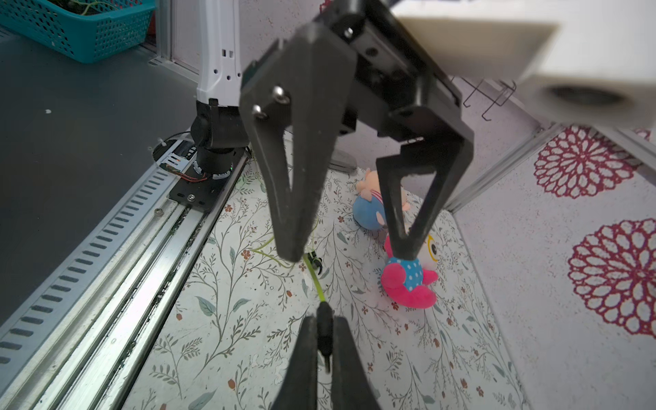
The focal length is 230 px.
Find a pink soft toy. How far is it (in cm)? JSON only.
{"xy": [406, 278], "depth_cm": 45.6}
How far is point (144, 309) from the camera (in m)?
0.293
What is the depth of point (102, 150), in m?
0.391
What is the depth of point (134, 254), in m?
0.324
